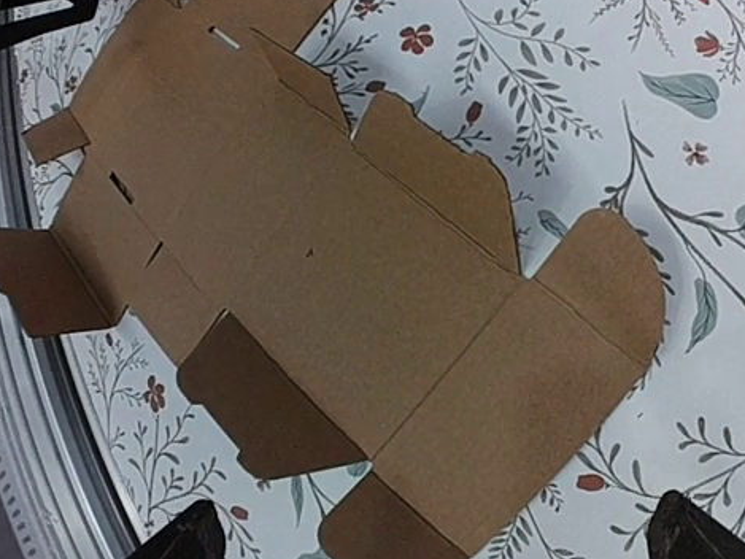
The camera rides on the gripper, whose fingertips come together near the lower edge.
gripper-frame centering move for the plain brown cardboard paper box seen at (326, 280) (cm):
left 5, down 2
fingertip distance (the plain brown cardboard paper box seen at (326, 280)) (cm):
15
